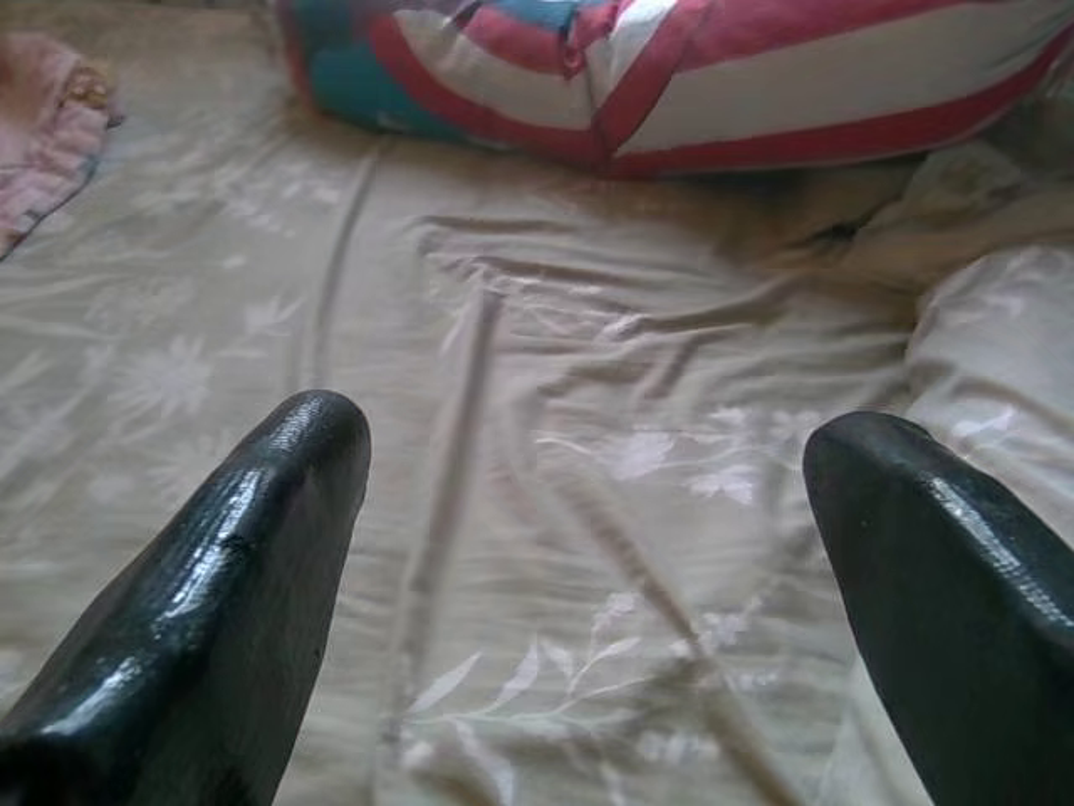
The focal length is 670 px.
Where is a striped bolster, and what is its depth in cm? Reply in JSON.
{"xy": [739, 76], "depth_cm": 62.8}
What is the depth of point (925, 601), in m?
0.07
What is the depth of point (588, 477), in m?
0.49
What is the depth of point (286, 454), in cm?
7.8
